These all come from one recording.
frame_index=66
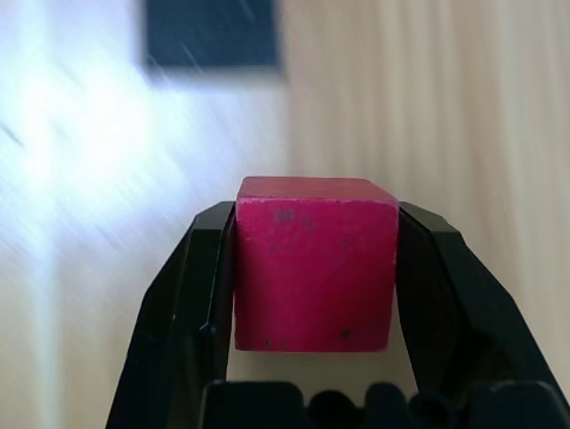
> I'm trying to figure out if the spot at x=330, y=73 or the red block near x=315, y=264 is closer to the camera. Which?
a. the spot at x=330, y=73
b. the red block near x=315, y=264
b
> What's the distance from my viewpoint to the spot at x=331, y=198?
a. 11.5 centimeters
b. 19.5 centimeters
a
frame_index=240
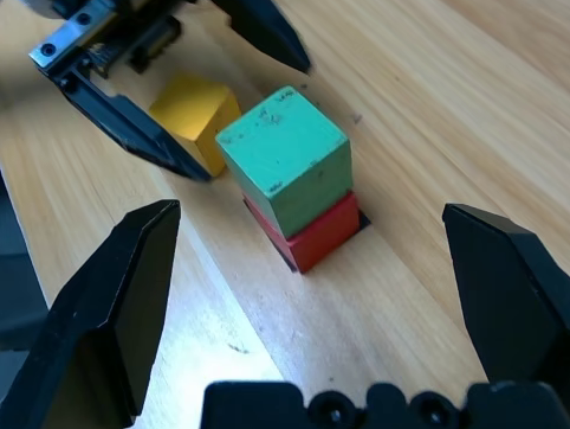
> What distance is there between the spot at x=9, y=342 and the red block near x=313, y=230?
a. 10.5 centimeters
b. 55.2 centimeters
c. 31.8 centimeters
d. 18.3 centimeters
c
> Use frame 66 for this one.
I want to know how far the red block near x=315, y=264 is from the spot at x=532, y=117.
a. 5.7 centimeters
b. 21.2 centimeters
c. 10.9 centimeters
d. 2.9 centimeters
c
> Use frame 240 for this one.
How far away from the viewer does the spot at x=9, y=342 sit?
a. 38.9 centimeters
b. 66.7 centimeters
a
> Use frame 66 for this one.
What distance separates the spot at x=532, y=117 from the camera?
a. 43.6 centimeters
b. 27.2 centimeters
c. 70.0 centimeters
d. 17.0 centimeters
d
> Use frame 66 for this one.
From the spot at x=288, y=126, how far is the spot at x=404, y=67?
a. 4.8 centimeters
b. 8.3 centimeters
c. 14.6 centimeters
a
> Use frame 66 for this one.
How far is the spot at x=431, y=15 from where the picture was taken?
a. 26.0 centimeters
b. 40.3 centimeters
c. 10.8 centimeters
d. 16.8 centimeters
d
